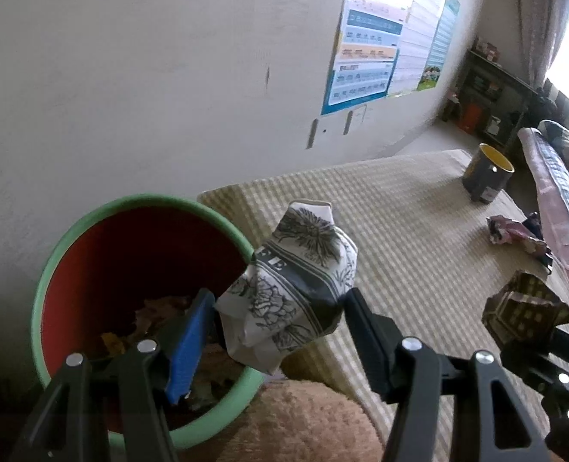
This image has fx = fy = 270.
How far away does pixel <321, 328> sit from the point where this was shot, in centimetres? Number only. 10.7
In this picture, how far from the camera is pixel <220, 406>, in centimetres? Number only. 14.0
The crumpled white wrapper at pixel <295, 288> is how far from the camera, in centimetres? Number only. 10.6
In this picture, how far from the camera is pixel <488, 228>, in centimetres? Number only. 33.6
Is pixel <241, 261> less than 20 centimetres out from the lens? no
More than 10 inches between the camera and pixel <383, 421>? no
